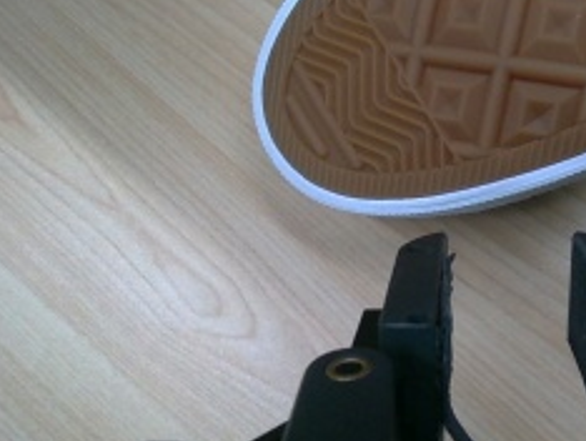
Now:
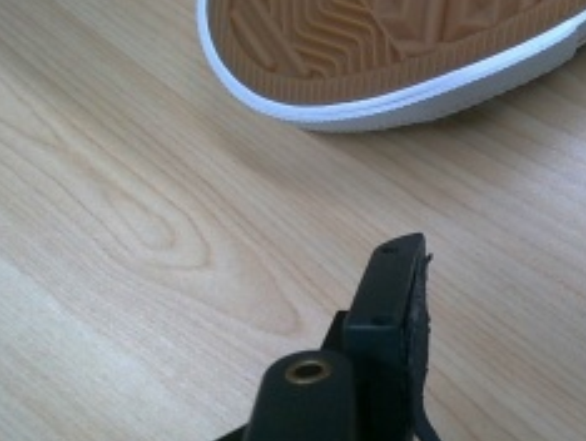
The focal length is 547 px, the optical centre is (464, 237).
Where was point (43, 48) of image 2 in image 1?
[100, 105]
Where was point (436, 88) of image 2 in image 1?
[489, 194]
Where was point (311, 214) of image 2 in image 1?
[355, 289]
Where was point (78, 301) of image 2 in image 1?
[129, 364]
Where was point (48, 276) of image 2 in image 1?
[101, 337]
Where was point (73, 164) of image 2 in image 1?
[127, 225]
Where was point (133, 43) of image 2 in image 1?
[186, 103]
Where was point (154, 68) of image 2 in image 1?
[205, 130]
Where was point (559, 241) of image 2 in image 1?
out of view
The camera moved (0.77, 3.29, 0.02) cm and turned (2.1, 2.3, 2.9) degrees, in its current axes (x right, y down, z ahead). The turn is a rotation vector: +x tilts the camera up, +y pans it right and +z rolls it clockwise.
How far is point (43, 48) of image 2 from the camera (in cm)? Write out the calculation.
Same point in image 1: (100, 105)
Lens distortion: small
Without the rotation = (100, 105) rotated by (-2.1, -2.3, -2.9) degrees = (64, 142)
Shift in y = 142 − 48 = 94 px
Pixels from centre = 142 − 237 = -95 px
Depth = (focal length × move down − pixels from centre × move ahead) ÷ shift = (547 × 3.29 − (-95) × 0.02) ÷ 94 = (1799.63 − (-1.9)) ÷ 94 = 1801.53 ÷ 94 = 19.2 cm
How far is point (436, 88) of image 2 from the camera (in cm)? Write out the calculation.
Same point in image 1: (489, 194)
Lens distortion: small
Without the rotation = (489, 194) rotated by (-2.1, -2.3, -2.9) degrees = (465, 213)
Shift in y = 213 − 88 = 125 px
Pixels from centre = 213 − 237 = -24 px
Depth = (focal length × move down − pixels from centre × move ahead) ÷ shift = (547 × 3.29 − (-24) × 0.02) ÷ 125 = (1799.63 − (-0.48)) ÷ 125 = 1800.11 ÷ 125 = 14.4 cm
